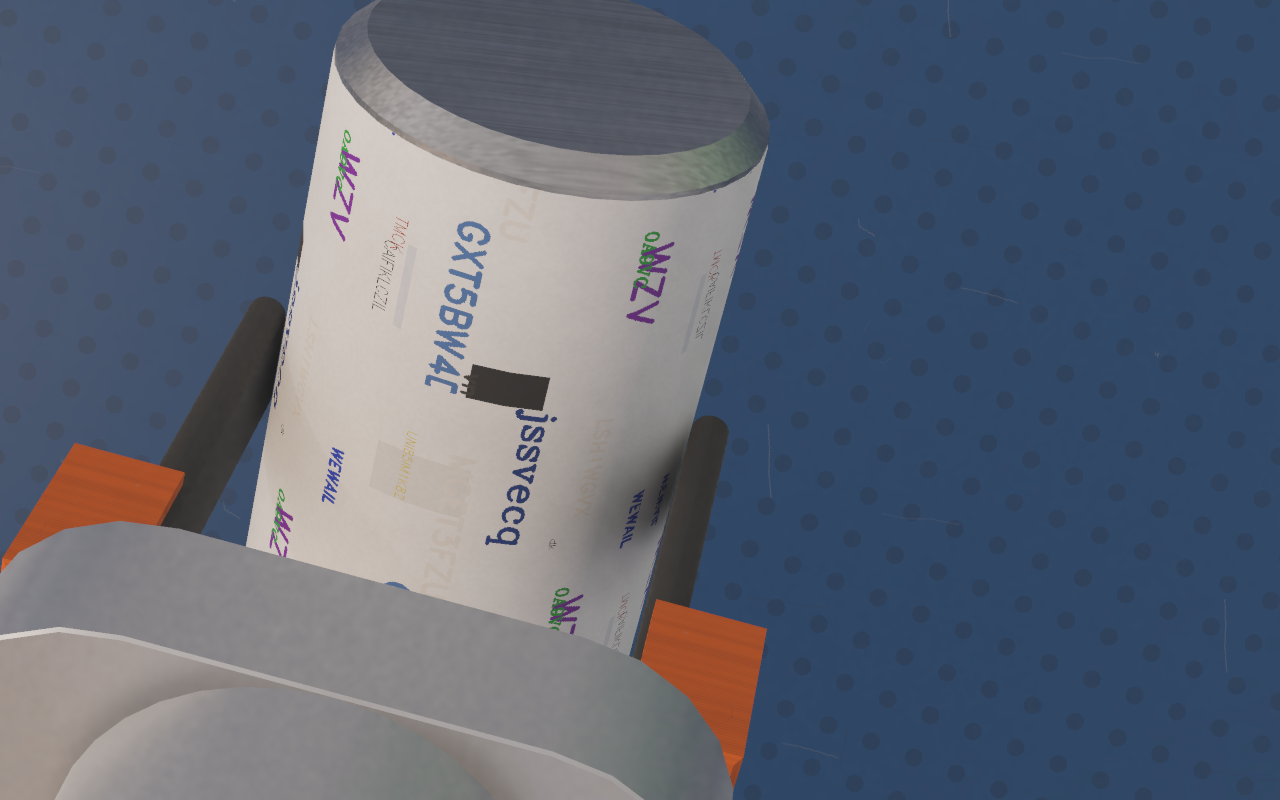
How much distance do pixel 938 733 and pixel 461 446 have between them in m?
0.973

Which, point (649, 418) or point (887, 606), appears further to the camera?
point (887, 606)

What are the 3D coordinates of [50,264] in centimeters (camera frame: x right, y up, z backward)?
(-28.6, 6.6, -133.5)

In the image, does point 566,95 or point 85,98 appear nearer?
point 566,95

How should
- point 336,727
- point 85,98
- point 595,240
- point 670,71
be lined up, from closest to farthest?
point 336,727, point 595,240, point 670,71, point 85,98

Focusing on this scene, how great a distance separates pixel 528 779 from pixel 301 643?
0.105ft

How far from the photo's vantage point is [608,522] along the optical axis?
1.380 feet

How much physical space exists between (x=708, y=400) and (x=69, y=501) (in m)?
0.973

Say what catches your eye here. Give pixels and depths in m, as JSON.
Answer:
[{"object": "can", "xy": [507, 303], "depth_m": 0.392}]

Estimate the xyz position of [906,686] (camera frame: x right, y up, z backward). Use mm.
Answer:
(131, -140, -1348)

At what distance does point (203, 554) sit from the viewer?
340mm

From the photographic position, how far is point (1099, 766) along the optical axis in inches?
53.18

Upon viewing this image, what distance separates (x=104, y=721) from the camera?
32.9 centimetres

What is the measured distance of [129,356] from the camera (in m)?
1.338

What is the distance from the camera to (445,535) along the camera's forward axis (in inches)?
16.27

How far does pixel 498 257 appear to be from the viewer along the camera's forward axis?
15.28 inches

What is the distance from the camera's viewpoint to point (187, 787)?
0.304m

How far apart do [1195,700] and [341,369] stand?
100.3 centimetres
